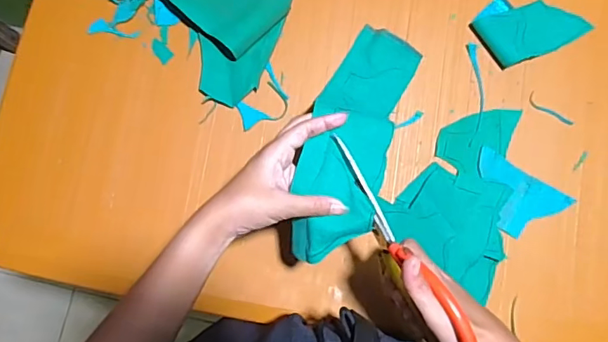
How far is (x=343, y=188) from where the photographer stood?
42.9 centimetres

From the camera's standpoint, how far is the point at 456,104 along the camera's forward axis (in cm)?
55.4

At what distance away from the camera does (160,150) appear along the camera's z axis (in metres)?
0.548

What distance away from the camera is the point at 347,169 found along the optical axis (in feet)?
1.413

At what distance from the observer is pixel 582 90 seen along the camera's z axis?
557 mm

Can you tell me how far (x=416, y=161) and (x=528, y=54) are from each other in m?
0.178

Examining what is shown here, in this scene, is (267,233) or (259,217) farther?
(267,233)

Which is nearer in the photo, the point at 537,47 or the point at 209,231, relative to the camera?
the point at 209,231

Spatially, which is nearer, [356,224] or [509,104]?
[356,224]

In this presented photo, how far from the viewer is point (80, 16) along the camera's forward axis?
0.568 m

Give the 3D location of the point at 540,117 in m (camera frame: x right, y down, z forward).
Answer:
(0.266, -0.061, 0.554)

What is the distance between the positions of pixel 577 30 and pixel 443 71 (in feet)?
0.529

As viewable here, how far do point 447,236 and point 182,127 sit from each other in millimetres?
308

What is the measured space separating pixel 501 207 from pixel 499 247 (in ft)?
0.142

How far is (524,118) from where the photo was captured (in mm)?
554

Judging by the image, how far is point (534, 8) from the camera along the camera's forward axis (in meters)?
0.565

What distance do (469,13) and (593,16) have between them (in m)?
0.140

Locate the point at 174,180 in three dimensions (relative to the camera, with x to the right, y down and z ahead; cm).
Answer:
(-14.3, 0.9, 54.2)

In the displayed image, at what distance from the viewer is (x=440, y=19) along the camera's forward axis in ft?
1.870

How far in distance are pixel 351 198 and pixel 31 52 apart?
405 millimetres

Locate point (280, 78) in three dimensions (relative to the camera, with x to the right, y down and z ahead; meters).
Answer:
(-0.028, -0.108, 0.562)
